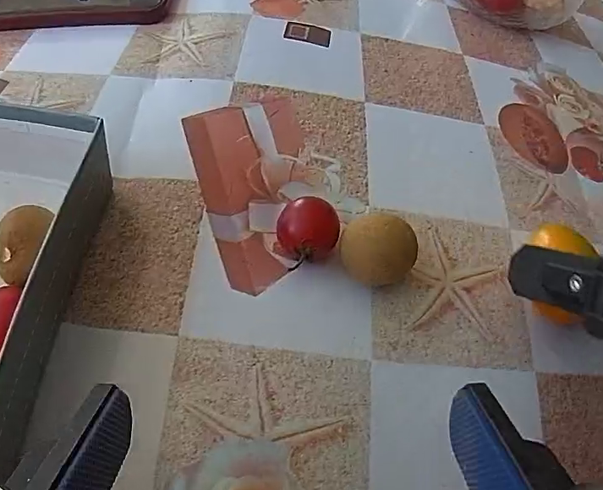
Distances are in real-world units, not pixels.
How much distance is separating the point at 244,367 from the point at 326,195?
0.08 metres

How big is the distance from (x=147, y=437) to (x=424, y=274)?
0.11 m

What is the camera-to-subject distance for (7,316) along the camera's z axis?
5.32 inches

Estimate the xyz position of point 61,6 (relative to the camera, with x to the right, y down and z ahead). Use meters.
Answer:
(-0.138, -0.139, 0.255)

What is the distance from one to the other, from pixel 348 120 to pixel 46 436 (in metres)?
0.18

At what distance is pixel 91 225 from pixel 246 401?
0.08 metres

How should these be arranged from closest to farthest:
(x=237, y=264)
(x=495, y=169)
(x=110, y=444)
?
(x=110, y=444), (x=237, y=264), (x=495, y=169)

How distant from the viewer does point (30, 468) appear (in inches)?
3.06

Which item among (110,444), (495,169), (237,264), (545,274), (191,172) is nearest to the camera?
(110,444)

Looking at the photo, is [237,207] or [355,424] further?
[237,207]

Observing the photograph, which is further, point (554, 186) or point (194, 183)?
point (554, 186)

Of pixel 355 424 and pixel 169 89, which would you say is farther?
pixel 169 89

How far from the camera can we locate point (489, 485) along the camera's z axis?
0.09m

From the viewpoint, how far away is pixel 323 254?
17.8 centimetres

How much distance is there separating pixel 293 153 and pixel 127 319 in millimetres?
98

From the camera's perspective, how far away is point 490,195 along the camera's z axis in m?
0.22

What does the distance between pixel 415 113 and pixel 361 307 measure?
0.11 metres

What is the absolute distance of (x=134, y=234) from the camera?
183mm

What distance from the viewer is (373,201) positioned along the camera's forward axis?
0.21 m

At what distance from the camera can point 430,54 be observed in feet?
0.92

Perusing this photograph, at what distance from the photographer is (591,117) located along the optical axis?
0.27 meters

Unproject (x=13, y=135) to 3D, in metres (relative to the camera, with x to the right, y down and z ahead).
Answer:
(-0.109, -0.043, 0.174)

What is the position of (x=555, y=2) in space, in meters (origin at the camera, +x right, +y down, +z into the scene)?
(0.168, -0.161, 0.288)
